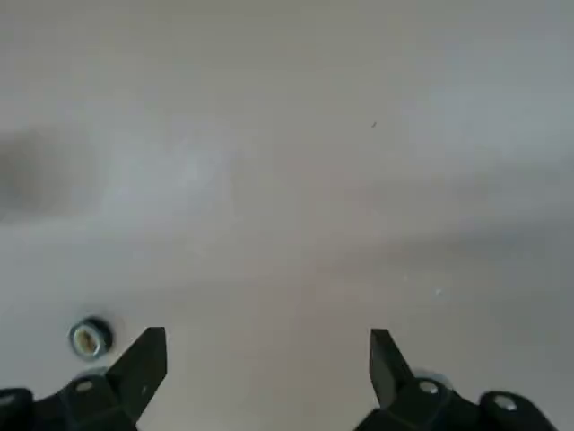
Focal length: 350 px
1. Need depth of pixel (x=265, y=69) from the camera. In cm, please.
Approximately 41.8 centimetres.
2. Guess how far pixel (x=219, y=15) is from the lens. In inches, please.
It's about 16.3 inches away.
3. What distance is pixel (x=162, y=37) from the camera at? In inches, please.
I'd say 16.6 inches.
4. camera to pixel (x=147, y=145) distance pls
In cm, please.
Estimated at 44.0 centimetres.
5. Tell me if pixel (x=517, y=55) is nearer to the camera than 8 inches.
No.
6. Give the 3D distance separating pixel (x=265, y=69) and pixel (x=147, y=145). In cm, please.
My estimate is 17.5 centimetres.
